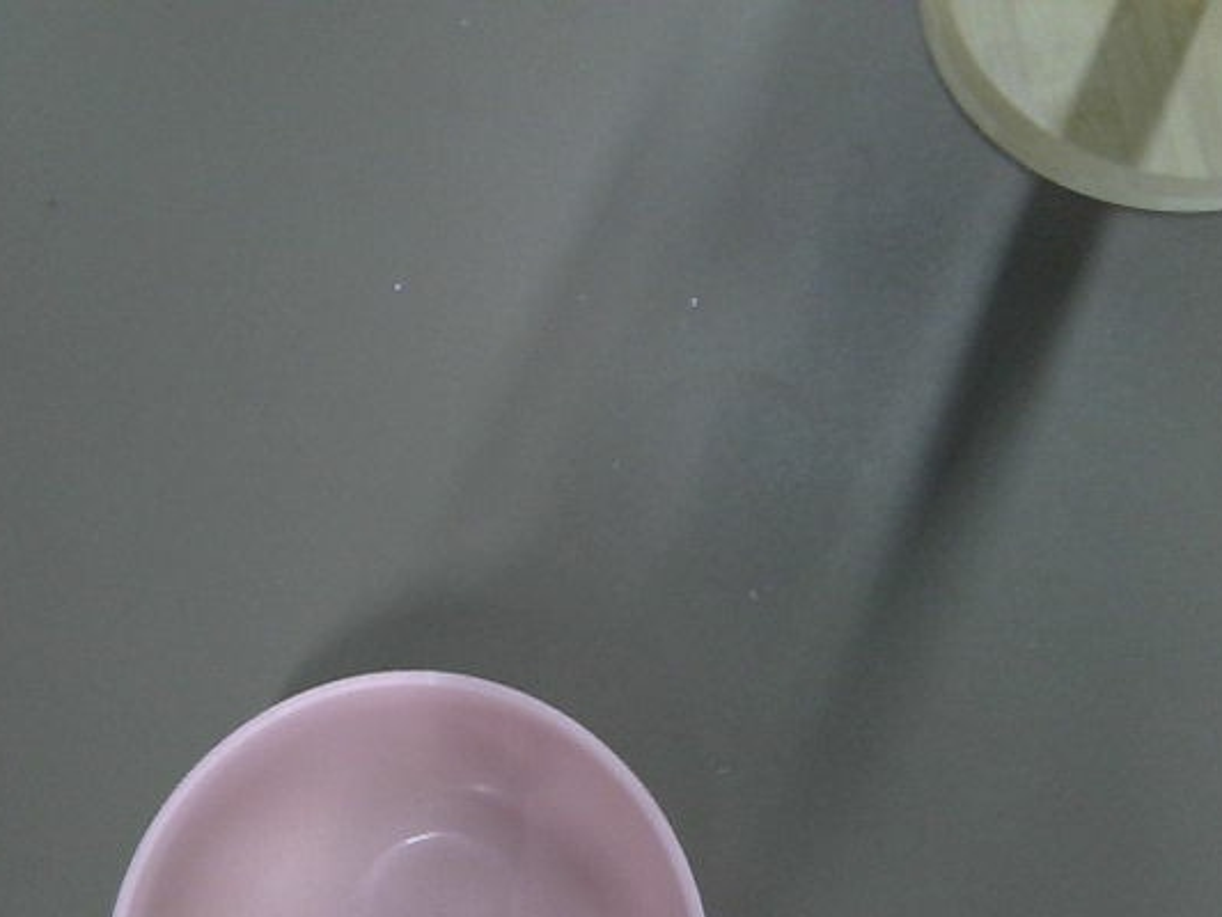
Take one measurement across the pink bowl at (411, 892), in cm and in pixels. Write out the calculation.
True size ≈ 12.8 cm
Edges: (122, 886), (693, 886)
Size in the image = 693 - 122 = 571 px
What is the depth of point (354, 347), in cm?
32.3
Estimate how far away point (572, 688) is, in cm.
30.0
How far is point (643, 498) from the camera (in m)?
0.309
